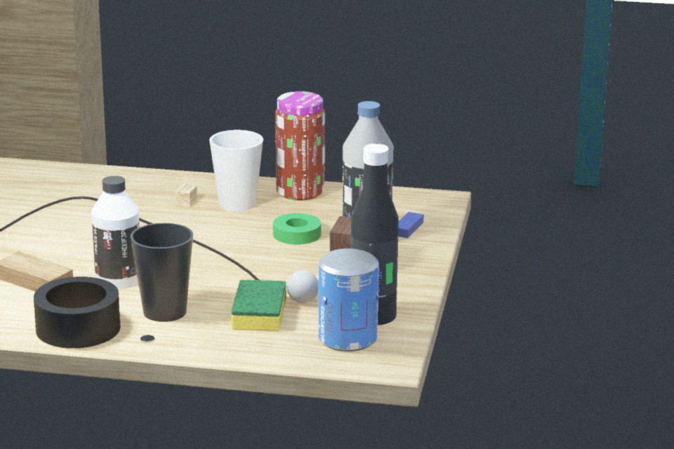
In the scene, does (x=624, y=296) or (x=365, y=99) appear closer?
(x=624, y=296)

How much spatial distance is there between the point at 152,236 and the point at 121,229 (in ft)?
0.190

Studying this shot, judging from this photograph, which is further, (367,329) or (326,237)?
(326,237)

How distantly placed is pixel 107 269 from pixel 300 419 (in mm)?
1549

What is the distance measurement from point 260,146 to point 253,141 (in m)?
0.039

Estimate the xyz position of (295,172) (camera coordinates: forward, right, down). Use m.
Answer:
(2.575, -0.060, -0.077)

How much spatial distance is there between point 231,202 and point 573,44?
12.588 feet

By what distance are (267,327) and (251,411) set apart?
64.69 inches

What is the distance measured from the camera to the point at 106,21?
642.5 cm

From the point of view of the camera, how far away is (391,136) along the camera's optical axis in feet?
17.609

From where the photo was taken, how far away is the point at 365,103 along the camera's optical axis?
7.886 ft

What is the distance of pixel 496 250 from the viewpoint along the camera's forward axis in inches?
181.47

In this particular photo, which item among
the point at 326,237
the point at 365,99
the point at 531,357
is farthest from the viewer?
the point at 365,99

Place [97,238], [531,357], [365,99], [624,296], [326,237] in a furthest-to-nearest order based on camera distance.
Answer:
[365,99]
[624,296]
[531,357]
[326,237]
[97,238]

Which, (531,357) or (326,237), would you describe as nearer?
(326,237)

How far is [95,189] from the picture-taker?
2.633 m

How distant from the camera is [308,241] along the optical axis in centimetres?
245.8

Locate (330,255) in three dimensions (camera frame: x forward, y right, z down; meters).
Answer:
(2.164, -0.008, 0.038)

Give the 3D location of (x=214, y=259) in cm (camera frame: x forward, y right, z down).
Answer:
(241.0, -16.9, 4.8)

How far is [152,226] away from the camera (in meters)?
2.248

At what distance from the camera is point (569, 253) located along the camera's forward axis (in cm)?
459.2

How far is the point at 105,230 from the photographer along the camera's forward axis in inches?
90.06

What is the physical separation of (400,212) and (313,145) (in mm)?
161
